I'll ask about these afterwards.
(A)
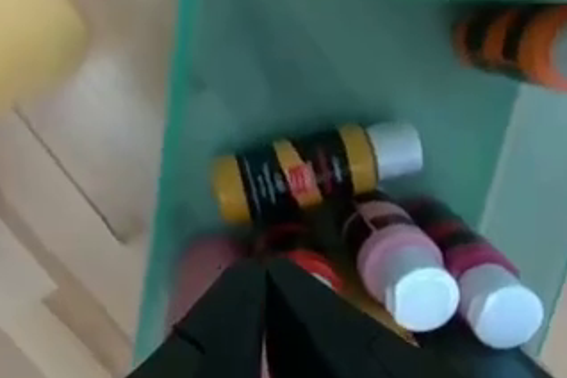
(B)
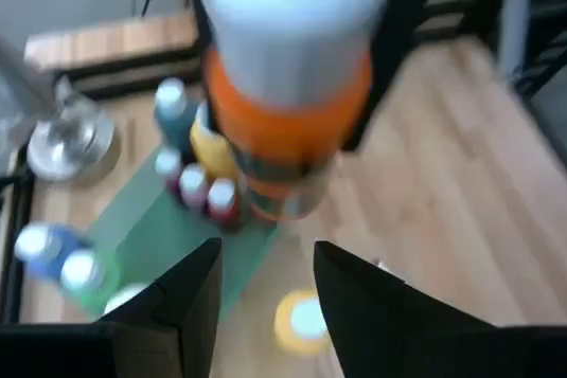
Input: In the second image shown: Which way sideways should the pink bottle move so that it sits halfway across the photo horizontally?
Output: right
